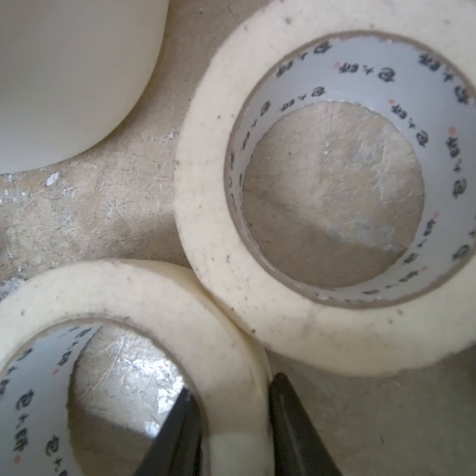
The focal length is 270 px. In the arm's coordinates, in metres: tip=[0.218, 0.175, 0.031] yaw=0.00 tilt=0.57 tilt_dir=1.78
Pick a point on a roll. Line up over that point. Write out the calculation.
Roll: pixel (428, 62)
Spot straight below the gripper: (236, 390)
Error right in the image ~ 0.062 m
Error up in the image ~ 0.101 m
Image right, in the arm's axes = (cos(yaw), sin(yaw)) = (cos(0.00), sin(0.00)) = (1.000, 0.000)
Image up, in the arm's axes = (-sin(yaw), cos(yaw)) = (0.000, 1.000)
Move = error right * image right + error up * image up = 0.062 * (1.000, 0.000) + 0.101 * (0.000, 1.000) = (0.062, 0.101) m
New position = tip + move = (0.218, 0.175) + (0.062, 0.101) = (0.280, 0.276) m
Length of the move = sqrt(0.062**2 + 0.101**2) = 0.119 m
Lined up already (within 0.02 m)? 0.119 >= 0.02, so no
